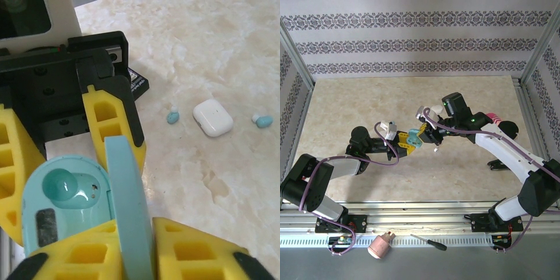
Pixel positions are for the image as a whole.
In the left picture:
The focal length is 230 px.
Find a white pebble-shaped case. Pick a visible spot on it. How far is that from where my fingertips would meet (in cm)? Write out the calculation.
Where the fingertips would meet: at (140, 229), depth ≈ 9.3 cm
White pebble-shaped case: at (213, 116), depth ≈ 33.9 cm
Ahead = object depth - fingertip depth = 33.9 - 9.3 = 24.6 cm
Right of the fingertips ≈ 10.9 cm
Down from the fingertips ≈ -7.3 cm
Total distance = √(ahead² + right² + down²) = √(24.6² + 10.9² + (-7.3)²) = 27.9 cm
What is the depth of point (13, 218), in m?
0.099
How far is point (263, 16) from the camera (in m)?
0.449
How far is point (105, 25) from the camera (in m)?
0.507
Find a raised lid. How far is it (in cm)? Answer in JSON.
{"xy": [127, 199], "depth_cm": 6.6}
